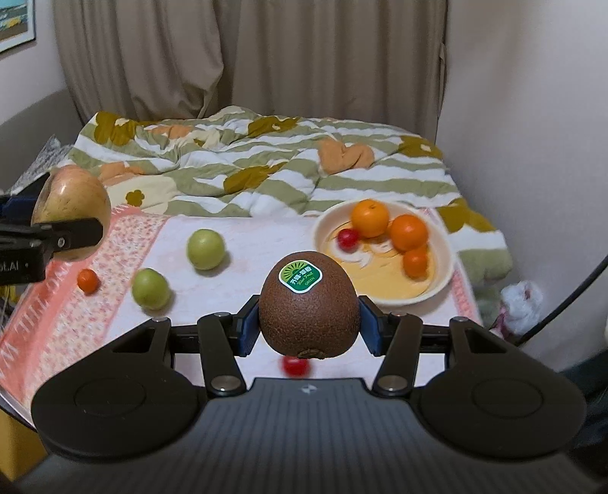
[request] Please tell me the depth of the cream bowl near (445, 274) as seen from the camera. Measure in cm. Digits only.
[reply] 33.7
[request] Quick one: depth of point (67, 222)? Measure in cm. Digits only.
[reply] 11.6
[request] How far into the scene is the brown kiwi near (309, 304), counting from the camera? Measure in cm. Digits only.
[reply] 11.4
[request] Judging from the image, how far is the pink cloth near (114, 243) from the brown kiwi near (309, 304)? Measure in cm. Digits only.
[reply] 44.2
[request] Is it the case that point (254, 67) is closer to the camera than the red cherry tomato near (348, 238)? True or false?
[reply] false
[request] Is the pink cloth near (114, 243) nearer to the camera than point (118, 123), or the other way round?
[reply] pink cloth near (114, 243)
